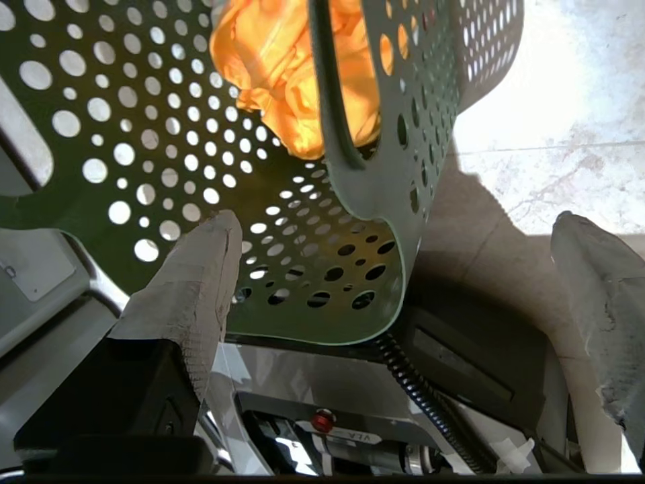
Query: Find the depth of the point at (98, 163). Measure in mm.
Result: Approx. 386 mm
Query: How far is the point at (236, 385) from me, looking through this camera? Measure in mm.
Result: Approx. 544 mm
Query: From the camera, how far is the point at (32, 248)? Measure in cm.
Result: Approx. 93.0 cm
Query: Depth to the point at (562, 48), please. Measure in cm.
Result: Approx. 39.4 cm
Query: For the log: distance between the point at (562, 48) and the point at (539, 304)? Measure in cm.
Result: Approx. 32.6 cm
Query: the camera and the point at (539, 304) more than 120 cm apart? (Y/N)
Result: N
